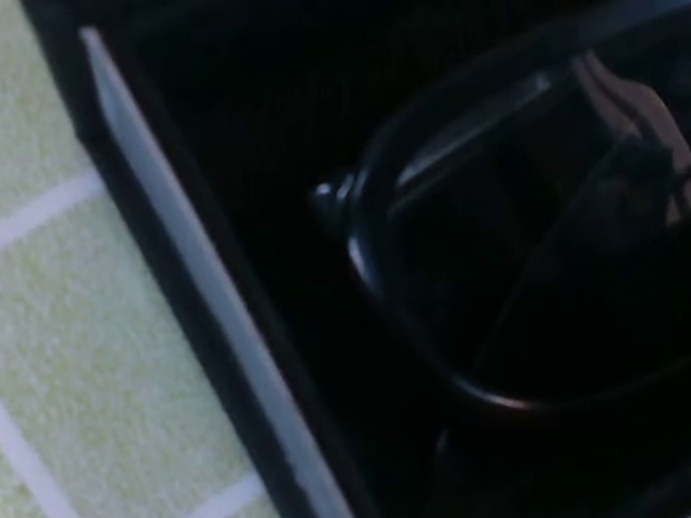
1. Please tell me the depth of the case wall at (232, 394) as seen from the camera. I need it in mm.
I'd say 126 mm.
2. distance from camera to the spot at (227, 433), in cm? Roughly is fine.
Its depth is about 13 cm.
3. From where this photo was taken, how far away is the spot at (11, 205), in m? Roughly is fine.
Maybe 0.13 m.
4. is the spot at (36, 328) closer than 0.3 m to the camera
Yes
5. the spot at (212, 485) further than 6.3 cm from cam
Yes
